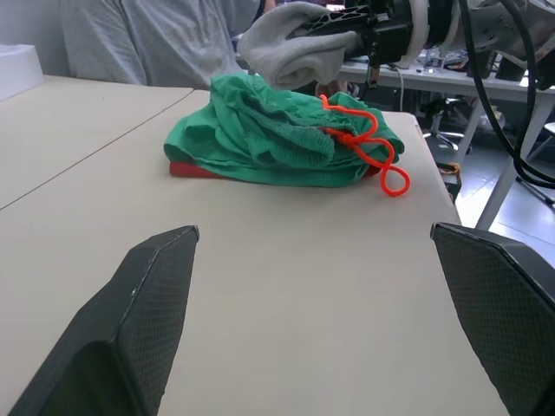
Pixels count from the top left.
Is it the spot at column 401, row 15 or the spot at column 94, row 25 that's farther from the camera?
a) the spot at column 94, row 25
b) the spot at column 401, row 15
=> a
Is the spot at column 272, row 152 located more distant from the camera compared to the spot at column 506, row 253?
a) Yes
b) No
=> a
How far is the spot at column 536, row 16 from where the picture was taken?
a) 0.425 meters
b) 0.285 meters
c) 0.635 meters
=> b
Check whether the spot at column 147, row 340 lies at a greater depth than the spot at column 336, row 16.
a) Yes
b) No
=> b
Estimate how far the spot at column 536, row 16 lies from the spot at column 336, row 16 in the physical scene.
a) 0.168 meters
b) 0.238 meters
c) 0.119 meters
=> a
